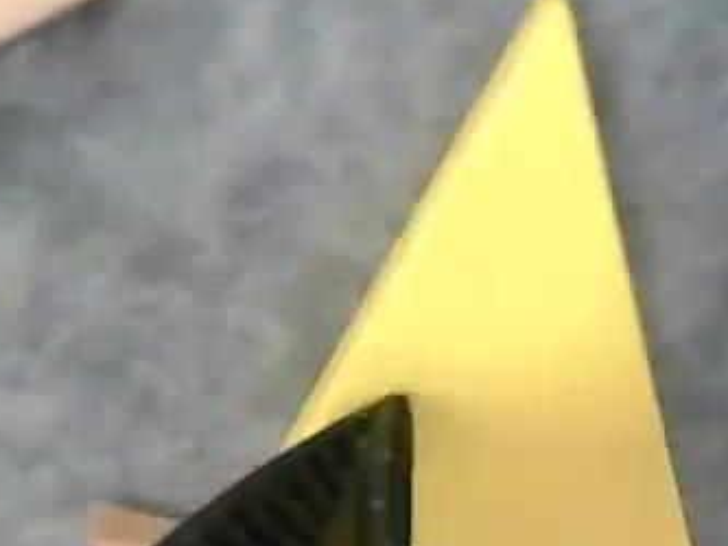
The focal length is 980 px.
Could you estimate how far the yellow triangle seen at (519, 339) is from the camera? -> around 11.6cm
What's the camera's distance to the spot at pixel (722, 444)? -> around 13.6cm
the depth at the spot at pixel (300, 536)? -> around 10.1cm
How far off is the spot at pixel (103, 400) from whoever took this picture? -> around 12.4cm
